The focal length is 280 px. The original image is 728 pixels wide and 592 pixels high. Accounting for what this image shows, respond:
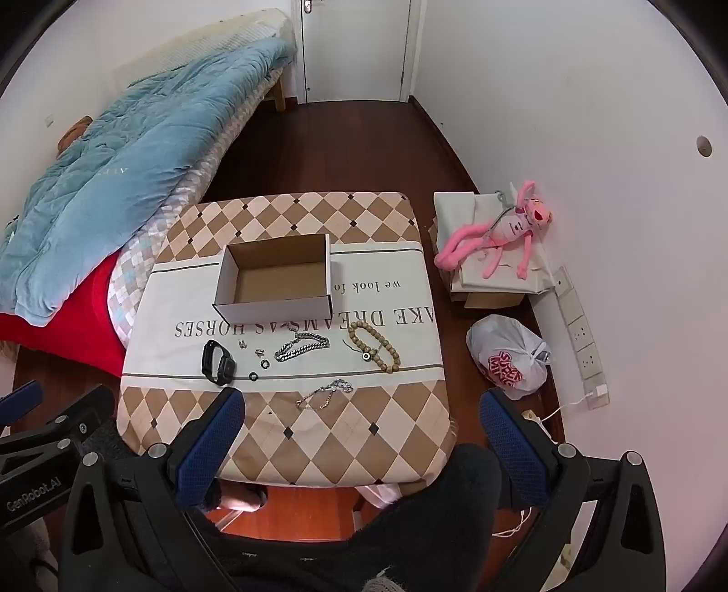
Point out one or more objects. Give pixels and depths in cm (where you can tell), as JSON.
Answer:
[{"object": "black smart band", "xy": [218, 362]}, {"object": "blue quilt", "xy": [113, 169]}, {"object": "white plastic bag", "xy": [512, 359], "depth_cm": 70.0}, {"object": "power strip", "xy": [580, 332], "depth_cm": 63.6}, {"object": "wooden bead bracelet", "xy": [375, 345]}, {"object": "thin silver chain", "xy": [325, 394]}]

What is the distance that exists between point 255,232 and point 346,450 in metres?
0.441

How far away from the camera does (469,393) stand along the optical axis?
823 millimetres

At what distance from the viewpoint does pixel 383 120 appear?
1688 mm

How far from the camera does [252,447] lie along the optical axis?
34.5 centimetres

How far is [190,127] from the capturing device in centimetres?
56.8

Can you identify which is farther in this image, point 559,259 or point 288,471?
point 559,259

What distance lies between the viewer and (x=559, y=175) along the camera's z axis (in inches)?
24.85

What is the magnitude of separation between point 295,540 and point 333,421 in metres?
0.571

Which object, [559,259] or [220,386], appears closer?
[220,386]

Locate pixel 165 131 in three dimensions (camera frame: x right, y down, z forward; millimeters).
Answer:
(-537, -488, 511)

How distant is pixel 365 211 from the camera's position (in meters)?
0.567

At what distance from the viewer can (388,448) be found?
35.5 centimetres

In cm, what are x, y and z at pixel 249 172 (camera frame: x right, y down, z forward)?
(-62.1, -75.7, 133.5)

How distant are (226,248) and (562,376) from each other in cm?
97.5

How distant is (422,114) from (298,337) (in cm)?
207.7

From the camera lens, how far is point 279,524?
1.999 feet

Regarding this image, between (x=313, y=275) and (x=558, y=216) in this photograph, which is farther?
(x=558, y=216)
